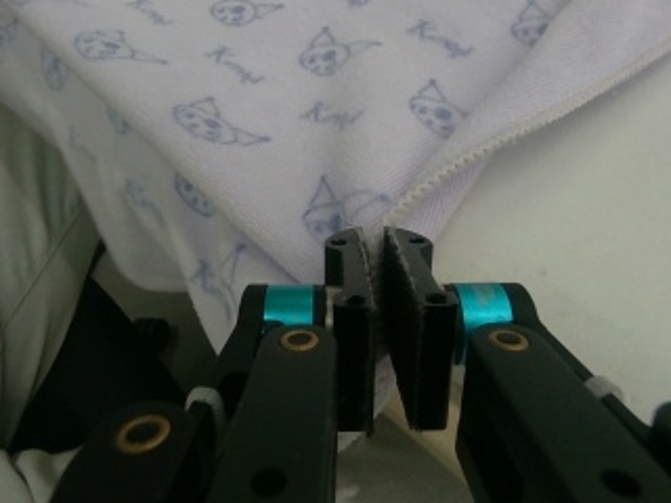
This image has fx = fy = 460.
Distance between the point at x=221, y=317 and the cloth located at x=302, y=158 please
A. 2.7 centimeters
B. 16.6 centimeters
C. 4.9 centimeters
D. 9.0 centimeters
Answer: C
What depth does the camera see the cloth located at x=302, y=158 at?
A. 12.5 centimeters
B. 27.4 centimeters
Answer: A
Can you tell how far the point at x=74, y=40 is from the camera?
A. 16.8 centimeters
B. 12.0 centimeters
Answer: A
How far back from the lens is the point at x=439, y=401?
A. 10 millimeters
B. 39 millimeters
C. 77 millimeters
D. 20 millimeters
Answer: C
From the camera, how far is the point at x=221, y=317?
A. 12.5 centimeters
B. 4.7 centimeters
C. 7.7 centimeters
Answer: A
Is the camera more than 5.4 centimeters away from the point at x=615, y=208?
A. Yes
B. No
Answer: A
